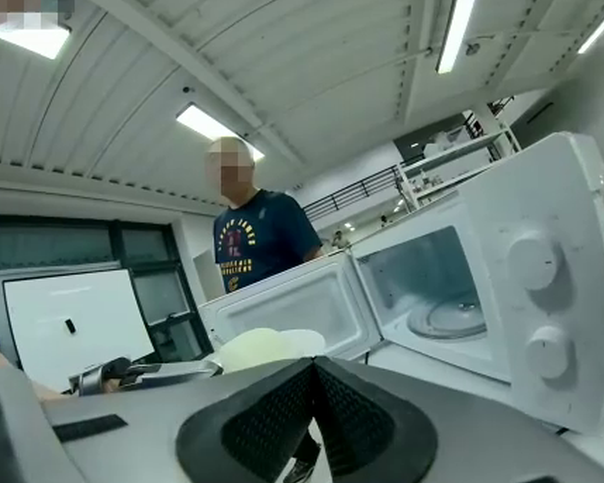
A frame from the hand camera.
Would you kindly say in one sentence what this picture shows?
It shows a gripper's view of an open white microwave in a brightly lit indoor space, with a person standing behind it.
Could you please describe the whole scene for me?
A gripper with dark, textured fingers is in the foreground, facing an open white appliance with two round knobs and a round plate inside. A person in a dark T-shirt with a colourful print stands behind it, with their face blurred out. The room has a pale ribbed ceiling with bright strip lights, a whiteboard by dark-framed windows on the left, and shelves and a railing in the background.
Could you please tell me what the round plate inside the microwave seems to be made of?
Clear glass
What's farther from the viewpoint: the dish @ <266, 348> or the point at <362, 80>?
the point at <362, 80>
How far is the microwave @ <480, 278> from where the picture was taken?
roughly 180 millimeters
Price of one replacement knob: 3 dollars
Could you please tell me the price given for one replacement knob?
3 dollars
